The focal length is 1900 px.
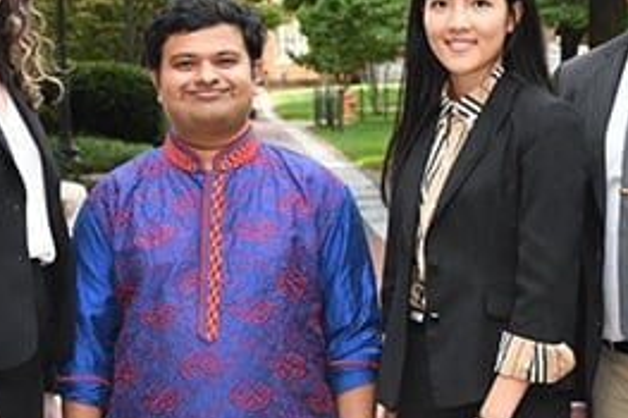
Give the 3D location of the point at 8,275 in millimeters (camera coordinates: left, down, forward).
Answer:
(655, 144, 4043)

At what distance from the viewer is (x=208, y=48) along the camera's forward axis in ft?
13.7

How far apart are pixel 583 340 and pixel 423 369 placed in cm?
36

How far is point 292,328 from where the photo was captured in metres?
4.26

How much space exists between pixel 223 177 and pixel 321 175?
9.6 inches

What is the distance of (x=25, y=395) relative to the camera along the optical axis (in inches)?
163

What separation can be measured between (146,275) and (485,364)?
0.78m

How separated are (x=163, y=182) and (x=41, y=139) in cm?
29

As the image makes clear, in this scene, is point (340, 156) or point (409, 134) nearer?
point (409, 134)

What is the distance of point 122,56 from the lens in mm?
42029

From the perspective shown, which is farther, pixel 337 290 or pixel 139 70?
pixel 139 70

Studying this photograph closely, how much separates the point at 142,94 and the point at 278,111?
32.6m

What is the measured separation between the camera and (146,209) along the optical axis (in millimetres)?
4273

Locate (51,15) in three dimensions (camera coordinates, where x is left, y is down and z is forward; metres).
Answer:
(5.67, -4.17, 40.66)

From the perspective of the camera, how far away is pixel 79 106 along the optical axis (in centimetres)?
3071

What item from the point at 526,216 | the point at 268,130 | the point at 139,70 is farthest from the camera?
the point at 268,130

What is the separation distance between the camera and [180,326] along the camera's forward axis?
13.8ft

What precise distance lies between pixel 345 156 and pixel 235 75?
28.2 meters

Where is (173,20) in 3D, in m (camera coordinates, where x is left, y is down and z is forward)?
(0.31, -0.42, 4.21)

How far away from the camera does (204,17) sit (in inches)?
165

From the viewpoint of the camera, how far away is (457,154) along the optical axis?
4.16 meters

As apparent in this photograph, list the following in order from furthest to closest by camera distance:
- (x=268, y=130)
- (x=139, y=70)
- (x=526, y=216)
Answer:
(x=268, y=130)
(x=139, y=70)
(x=526, y=216)
